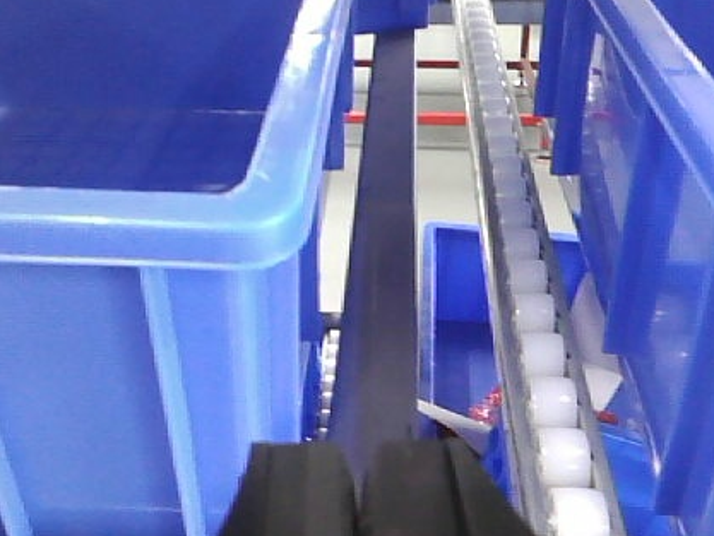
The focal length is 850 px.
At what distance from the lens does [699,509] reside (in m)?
0.317

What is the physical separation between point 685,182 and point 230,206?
18.9 centimetres

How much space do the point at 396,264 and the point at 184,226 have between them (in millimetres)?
265

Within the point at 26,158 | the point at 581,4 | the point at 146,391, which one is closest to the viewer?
the point at 146,391

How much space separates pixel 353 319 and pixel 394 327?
0.88 inches

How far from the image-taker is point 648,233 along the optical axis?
38.3 centimetres

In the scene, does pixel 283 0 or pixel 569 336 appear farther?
pixel 283 0

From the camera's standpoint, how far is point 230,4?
65.3cm

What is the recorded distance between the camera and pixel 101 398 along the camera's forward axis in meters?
0.277

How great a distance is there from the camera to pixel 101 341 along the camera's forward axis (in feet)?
0.860

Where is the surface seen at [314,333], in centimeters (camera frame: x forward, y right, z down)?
(41.5, -2.1, 3.2)

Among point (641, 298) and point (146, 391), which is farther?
point (641, 298)

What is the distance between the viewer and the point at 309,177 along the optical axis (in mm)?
254

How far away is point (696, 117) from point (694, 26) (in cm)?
38.3

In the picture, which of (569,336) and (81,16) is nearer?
(569,336)

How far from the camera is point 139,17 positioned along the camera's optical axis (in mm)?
662

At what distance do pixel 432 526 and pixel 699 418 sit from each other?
9.89 inches

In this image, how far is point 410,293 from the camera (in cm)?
45.8

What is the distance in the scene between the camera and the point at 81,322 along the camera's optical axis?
0.846ft

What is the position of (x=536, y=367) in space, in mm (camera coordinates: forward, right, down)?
(447, 95, 53)

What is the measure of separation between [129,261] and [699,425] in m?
0.216

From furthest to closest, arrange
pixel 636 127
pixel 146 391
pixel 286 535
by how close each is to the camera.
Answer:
pixel 636 127
pixel 146 391
pixel 286 535

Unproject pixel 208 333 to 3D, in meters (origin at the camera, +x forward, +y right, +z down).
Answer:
(0.260, -0.046, 0.020)
